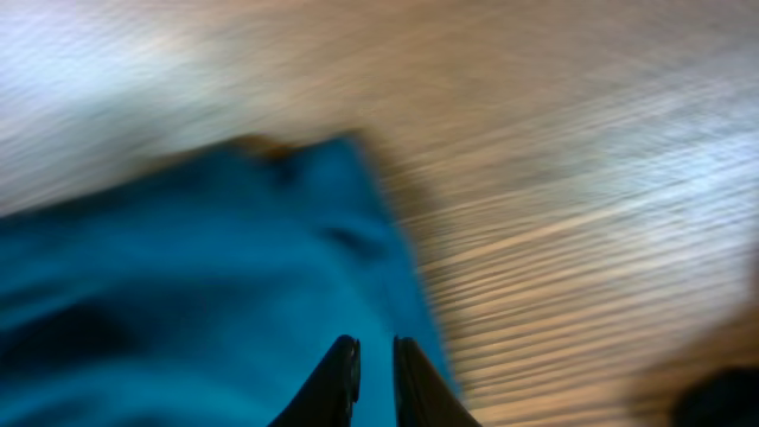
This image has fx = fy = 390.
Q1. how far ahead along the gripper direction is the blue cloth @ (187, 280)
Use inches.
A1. 3.2 in

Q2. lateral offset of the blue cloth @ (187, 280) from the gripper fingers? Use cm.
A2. left 9.1 cm

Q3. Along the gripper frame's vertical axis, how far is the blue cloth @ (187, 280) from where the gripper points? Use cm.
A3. down 3.5 cm

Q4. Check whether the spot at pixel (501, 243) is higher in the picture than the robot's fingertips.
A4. yes

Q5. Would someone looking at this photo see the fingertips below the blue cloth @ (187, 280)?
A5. yes

